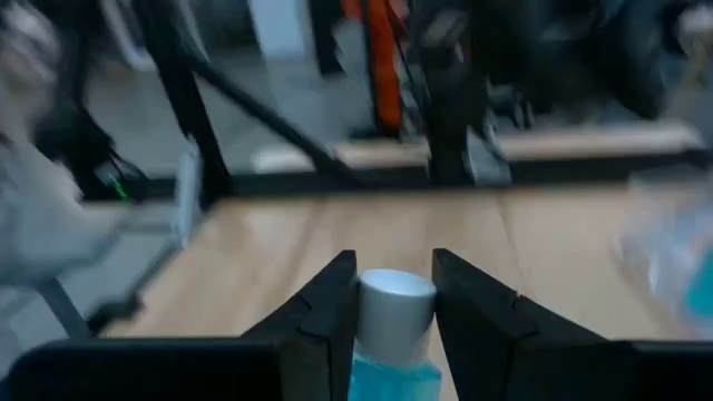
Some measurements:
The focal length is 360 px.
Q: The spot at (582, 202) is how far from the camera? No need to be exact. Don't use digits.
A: Forty-five centimetres
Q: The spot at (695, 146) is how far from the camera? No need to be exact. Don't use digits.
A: Forty-eight centimetres
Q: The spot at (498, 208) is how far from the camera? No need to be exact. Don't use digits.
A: Forty-six centimetres
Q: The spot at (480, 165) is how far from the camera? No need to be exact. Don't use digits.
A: Fifty centimetres
